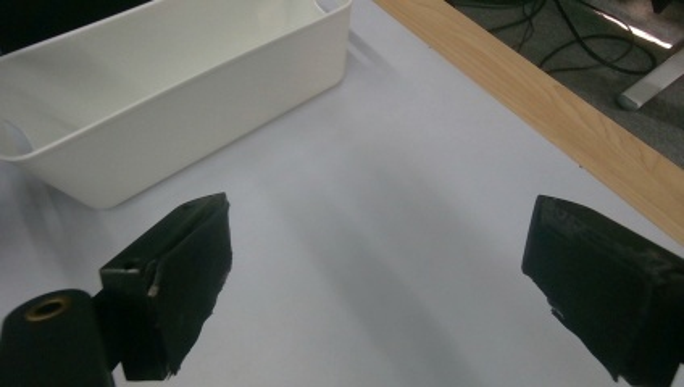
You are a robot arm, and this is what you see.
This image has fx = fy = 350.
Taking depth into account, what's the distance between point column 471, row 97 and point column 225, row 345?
around 32.3 centimetres
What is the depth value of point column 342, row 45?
around 31.7 centimetres
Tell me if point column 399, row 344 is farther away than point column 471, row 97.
no
